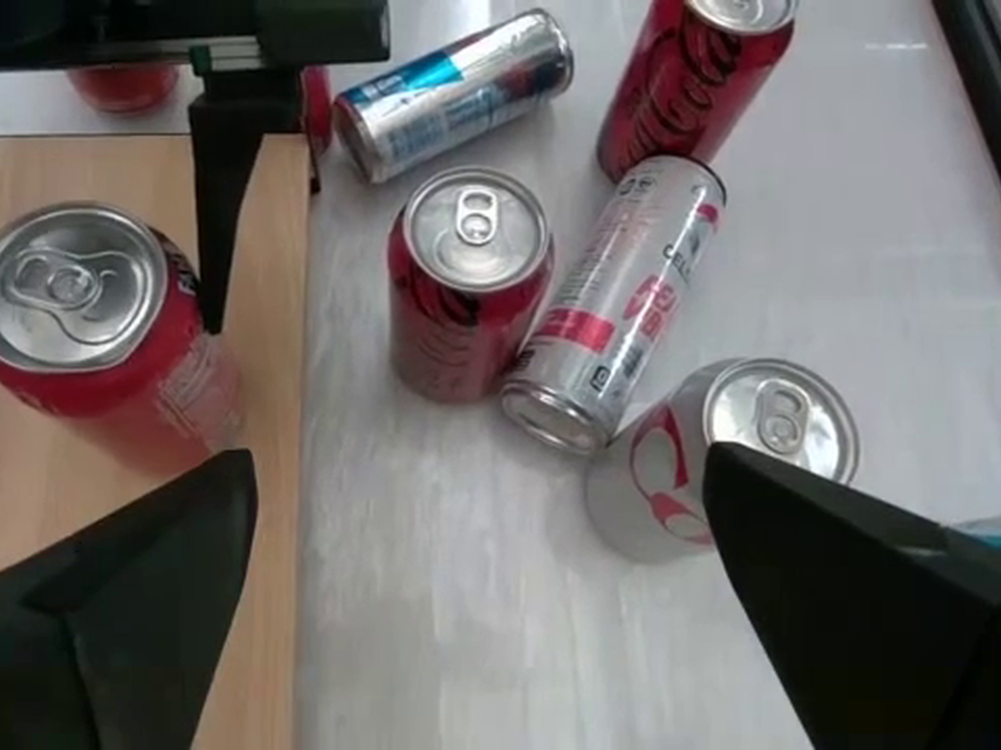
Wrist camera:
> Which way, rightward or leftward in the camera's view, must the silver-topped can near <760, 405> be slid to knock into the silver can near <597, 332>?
Leftward
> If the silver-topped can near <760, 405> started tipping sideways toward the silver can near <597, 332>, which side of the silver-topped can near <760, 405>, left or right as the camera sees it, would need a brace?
Left
